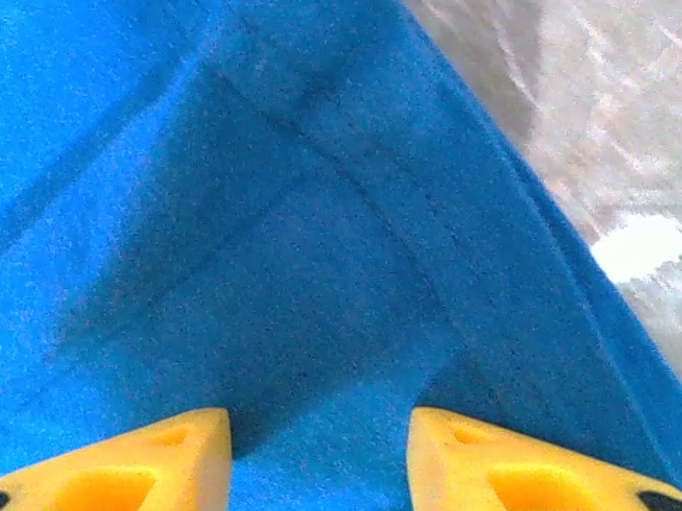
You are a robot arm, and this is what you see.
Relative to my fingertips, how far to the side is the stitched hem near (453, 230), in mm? 20 to the right
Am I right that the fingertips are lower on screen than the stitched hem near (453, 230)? yes
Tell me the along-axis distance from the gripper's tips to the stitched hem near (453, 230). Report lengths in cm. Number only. 0.7
